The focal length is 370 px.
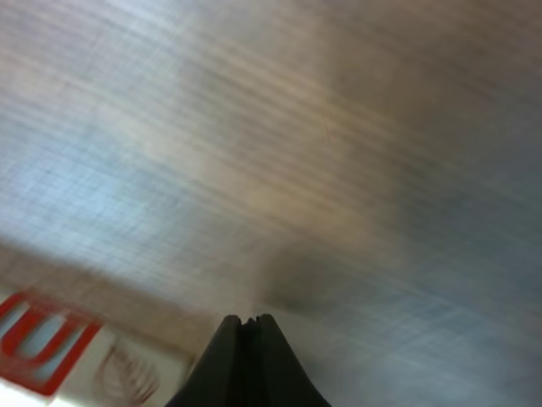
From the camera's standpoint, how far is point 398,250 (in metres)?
0.096

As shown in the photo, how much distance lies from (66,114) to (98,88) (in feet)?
0.039

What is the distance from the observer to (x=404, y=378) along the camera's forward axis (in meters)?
0.113

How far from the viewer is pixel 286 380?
6.1 centimetres

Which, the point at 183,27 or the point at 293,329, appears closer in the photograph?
the point at 183,27

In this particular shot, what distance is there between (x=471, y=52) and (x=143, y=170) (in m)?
0.079

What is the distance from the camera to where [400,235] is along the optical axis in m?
0.094

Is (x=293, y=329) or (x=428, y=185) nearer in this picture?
(x=428, y=185)

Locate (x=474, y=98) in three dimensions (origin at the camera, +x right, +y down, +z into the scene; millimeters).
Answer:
(43, -22, 79)

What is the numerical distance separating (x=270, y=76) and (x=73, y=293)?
9.1 cm

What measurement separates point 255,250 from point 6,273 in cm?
8.3

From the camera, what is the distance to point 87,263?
0.108 meters

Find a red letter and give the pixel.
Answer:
[24,338]

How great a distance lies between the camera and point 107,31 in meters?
0.080

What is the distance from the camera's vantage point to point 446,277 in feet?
0.320

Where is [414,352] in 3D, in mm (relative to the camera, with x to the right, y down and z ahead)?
(42, 43, 109)

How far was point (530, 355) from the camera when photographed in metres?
0.105
